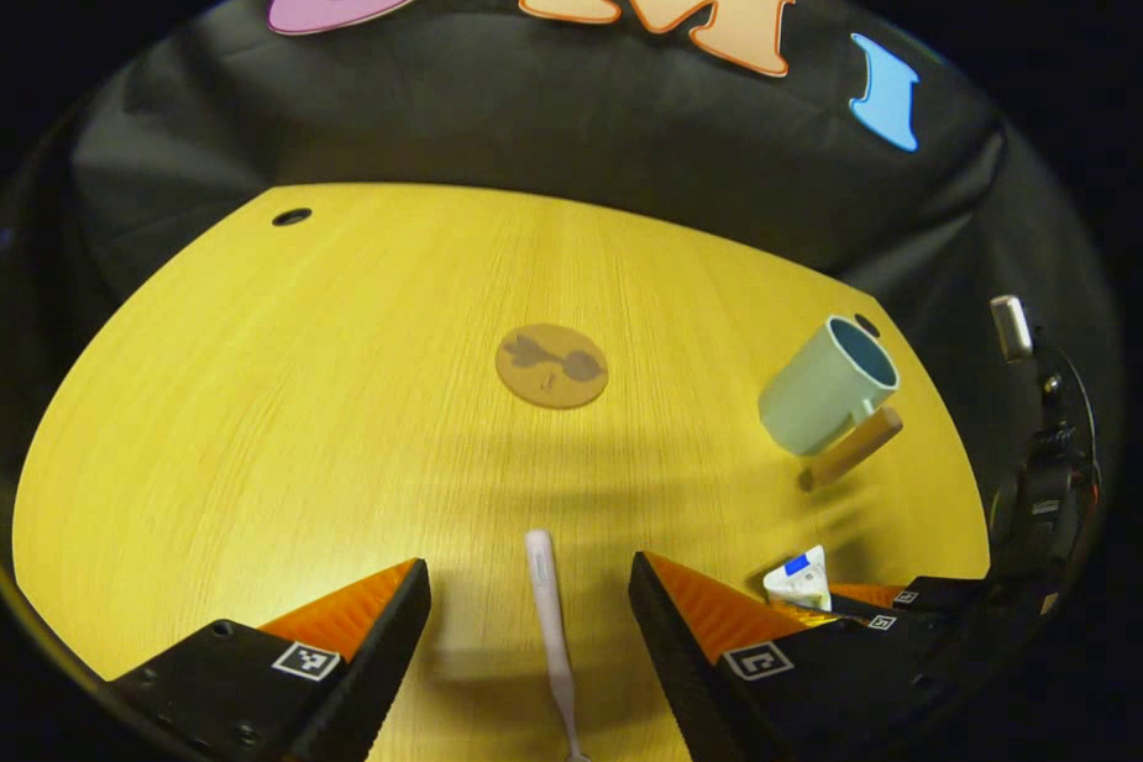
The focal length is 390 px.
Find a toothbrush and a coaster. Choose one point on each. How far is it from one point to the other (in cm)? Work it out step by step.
Toothbrush: at (550, 644), depth: about 16.5 cm
Coaster: at (550, 367), depth: about 29.0 cm
Offset in the image plane: about 16.8 cm
Depth offset = 29.0 - 16.5 = 12.5 cm
Total distance = sqrt(offset in the image plane^2 + depth offset^2) = sqrt(16.8^2 + 12.5^2) = 20.9 cm
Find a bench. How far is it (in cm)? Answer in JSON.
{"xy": [260, 420], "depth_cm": 21.8}
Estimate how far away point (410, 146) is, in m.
0.399
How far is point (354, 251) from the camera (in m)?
0.351
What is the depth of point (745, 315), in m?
0.401
